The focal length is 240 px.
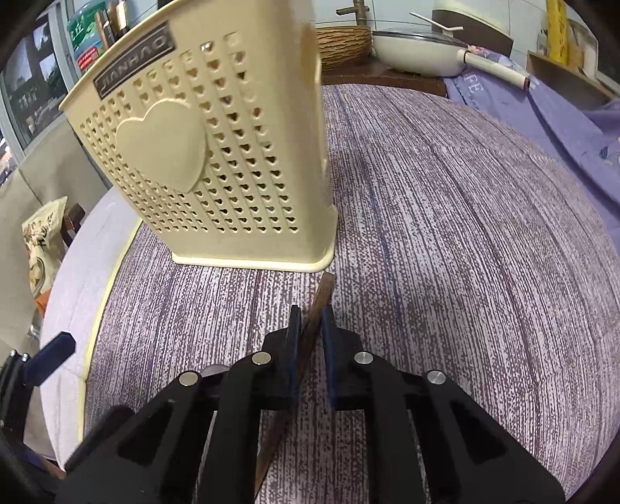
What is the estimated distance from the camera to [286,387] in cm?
6.6

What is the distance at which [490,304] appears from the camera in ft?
0.37

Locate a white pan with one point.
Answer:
[419,54]

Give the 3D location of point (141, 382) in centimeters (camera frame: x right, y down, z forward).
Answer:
(-11.6, 9.1, 11.5)

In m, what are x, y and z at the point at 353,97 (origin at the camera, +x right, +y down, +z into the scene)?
(0.076, -0.263, 0.346)

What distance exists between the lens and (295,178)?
9.6 cm

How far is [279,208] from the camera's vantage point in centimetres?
11.2

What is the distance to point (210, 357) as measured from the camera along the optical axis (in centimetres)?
12.4

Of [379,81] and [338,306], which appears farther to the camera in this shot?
[379,81]

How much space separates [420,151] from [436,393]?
0.761 ft

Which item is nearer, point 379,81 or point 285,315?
point 285,315

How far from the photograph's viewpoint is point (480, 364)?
0.09 metres

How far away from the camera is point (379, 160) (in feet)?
0.70

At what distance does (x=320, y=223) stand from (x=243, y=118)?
7.1 centimetres

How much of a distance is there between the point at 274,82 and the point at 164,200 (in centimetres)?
9.5

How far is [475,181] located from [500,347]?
15.4cm

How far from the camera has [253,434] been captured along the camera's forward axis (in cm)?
4.7

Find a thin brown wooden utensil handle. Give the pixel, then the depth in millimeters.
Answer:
(320, 299), 135 millimeters

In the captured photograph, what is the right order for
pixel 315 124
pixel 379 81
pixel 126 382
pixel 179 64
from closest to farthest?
pixel 179 64
pixel 315 124
pixel 126 382
pixel 379 81
